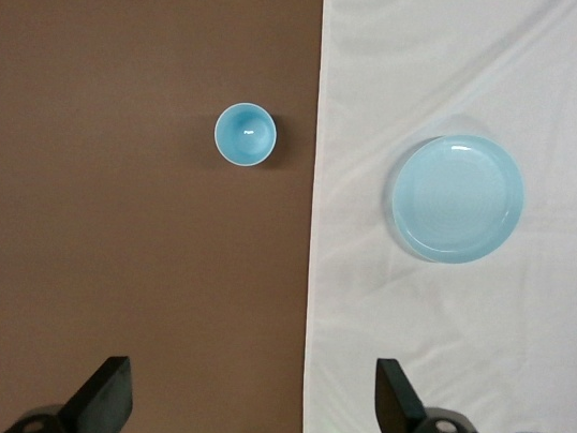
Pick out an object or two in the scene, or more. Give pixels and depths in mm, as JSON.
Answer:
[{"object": "cup", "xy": [245, 134], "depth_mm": 591}, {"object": "blue plate", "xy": [457, 198], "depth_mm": 600}]

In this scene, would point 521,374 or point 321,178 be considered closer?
point 321,178

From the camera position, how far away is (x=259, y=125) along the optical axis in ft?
1.92

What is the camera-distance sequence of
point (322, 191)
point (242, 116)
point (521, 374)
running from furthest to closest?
point (521, 374) > point (322, 191) > point (242, 116)

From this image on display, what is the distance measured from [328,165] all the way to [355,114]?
0.264ft

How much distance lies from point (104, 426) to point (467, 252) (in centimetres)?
57.8

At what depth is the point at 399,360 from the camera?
2.124ft

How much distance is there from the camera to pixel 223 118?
54.8cm

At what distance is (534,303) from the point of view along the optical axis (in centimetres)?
63.0

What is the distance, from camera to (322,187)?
0.60m

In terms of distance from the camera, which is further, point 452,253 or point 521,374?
point 521,374

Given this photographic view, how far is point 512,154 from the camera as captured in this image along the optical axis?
0.60 metres

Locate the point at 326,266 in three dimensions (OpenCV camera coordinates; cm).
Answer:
(5.7, 7.5, 62.4)

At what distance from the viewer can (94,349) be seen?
0.65 metres

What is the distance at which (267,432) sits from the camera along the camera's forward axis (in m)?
0.67

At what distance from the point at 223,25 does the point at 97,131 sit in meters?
0.24

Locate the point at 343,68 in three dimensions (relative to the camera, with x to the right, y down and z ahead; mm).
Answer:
(76, -205, 580)

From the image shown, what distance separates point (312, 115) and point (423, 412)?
51.4 cm
